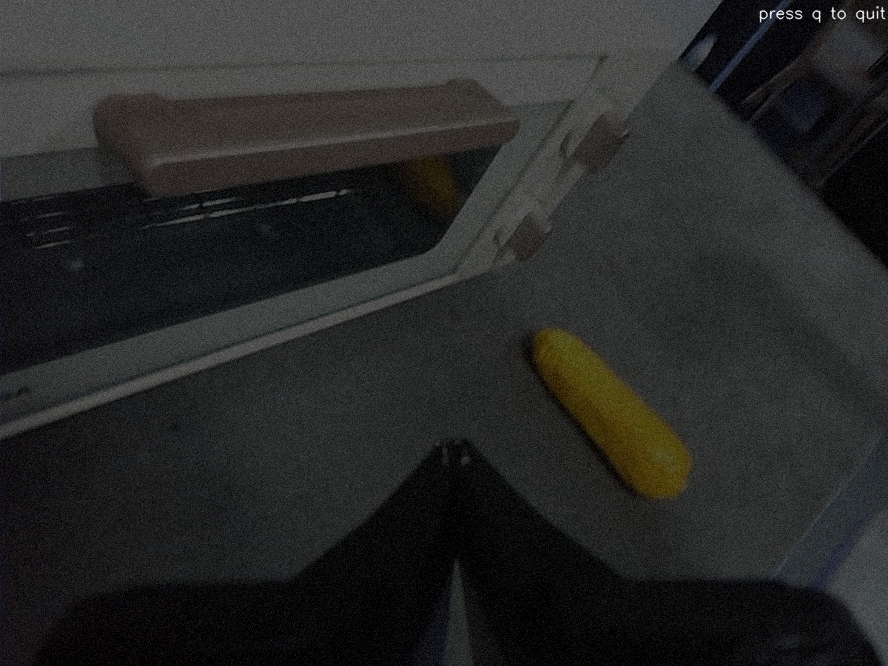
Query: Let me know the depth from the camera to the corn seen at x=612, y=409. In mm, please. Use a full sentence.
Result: Seen from the camera, the corn seen at x=612, y=409 lies at a depth of 401 millimeters.
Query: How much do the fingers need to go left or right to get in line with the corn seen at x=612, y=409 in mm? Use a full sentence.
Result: Centering the tool tip on the corn seen at x=612, y=409 calls for a sideways translation of 99 millimeters right.
